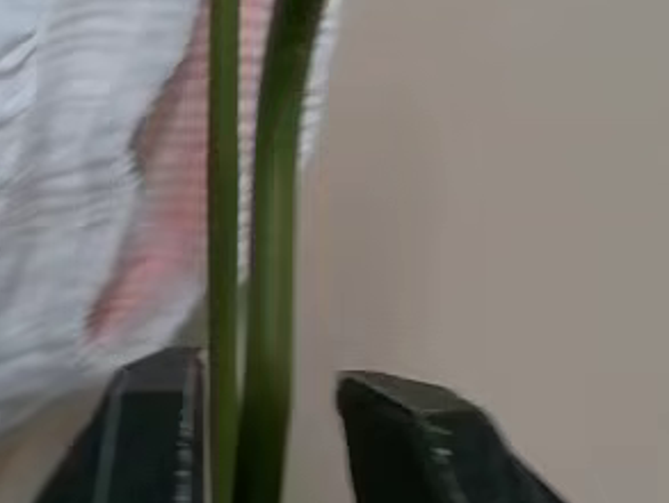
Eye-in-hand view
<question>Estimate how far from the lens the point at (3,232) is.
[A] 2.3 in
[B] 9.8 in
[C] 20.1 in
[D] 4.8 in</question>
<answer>D</answer>
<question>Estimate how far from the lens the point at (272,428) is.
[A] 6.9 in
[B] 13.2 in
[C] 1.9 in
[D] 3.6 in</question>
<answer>D</answer>
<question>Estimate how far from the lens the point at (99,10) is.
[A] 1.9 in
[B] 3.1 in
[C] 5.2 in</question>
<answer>C</answer>
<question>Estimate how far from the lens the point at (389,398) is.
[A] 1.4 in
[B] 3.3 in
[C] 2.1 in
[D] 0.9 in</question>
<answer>B</answer>
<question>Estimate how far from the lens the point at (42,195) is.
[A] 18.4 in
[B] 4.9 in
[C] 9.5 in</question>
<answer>B</answer>
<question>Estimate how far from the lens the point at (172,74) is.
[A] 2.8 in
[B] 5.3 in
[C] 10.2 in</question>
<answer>B</answer>
